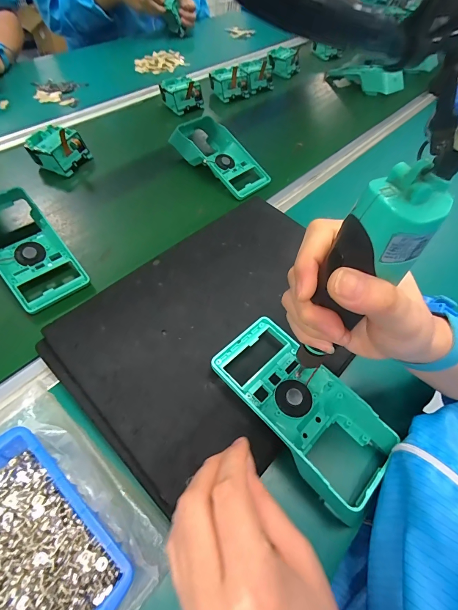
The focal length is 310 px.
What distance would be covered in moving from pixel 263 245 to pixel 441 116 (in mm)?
309

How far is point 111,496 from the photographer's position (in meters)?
0.266

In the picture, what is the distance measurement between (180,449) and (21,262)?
12.01 inches

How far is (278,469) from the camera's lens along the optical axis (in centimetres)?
29.8

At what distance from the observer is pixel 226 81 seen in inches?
27.44

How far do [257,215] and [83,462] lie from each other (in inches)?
13.87

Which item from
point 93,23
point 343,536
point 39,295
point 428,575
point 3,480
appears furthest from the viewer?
point 93,23

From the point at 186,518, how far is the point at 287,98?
88.2 cm

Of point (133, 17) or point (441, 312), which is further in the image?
point (133, 17)

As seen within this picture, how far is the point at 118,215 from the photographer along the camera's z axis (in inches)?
18.85

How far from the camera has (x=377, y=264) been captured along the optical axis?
0.514 feet

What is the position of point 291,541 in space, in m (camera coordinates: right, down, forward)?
(0.037, 0.139, 0.183)

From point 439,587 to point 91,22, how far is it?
1284 mm

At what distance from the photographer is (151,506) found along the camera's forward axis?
10.27 inches

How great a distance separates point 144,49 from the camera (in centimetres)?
96.5

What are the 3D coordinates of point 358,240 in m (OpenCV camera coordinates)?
(0.064, -0.032, 0.155)

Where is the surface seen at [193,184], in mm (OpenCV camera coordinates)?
(-60, -205, 532)

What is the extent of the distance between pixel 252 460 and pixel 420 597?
11.6 cm

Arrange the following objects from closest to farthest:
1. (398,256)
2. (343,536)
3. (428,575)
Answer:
(398,256) → (428,575) → (343,536)

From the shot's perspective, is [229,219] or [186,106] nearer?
[229,219]

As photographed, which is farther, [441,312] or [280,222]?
[280,222]

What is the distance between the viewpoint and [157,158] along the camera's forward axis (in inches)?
22.46

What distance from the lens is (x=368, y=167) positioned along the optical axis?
2.011 feet
